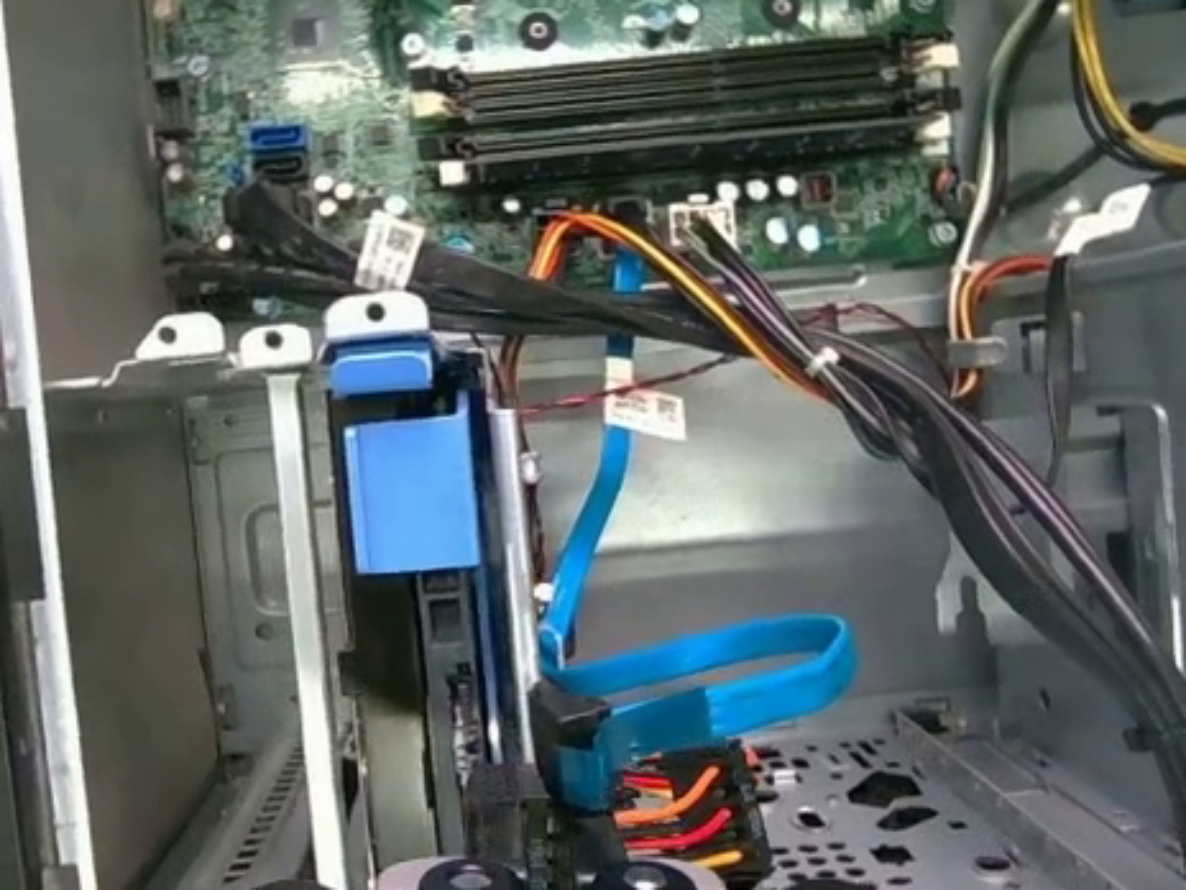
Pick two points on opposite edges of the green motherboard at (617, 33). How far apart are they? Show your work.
Actual size: about 24.5 cm
Edges: (149, 33), (944, 33)
Apparent size = 944 - 149 = 795 px
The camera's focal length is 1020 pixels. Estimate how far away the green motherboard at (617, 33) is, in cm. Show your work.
Depth = focal length * actual size / apparent size = 1020 * 24.5 / 795 = 31.4 cm
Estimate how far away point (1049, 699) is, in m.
0.30
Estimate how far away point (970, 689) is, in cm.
33.2
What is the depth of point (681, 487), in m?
0.34
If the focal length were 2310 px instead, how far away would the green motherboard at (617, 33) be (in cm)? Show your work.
Depth = focal length * actual size / apparent size = 2310 * 24.5 / 795 = 71.2 cm
